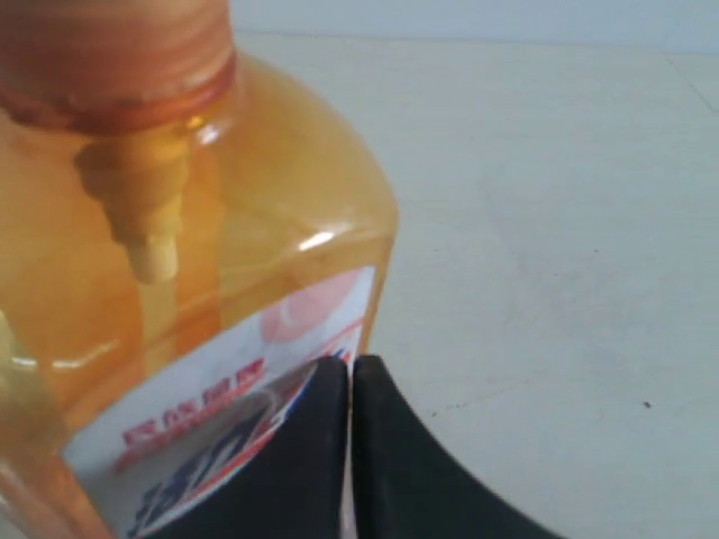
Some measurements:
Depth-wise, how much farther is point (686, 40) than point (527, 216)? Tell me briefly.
From the camera, point (686, 40) is more distant than point (527, 216) by 20.6 centimetres.
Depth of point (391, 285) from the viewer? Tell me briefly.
Point (391, 285) sits 37.1 centimetres from the camera.
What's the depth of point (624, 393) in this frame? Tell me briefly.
In camera coordinates, point (624, 393) has a depth of 32.8 centimetres.
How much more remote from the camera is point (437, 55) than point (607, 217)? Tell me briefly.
How much farther point (437, 55) is than point (607, 217) from the camera: 16.2 centimetres.
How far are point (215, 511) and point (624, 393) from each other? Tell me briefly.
As the crow flies, point (215, 511) to point (624, 393) is 32.1 centimetres.
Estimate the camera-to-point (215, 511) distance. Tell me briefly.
The depth of point (215, 511) is 6.4 centimetres.
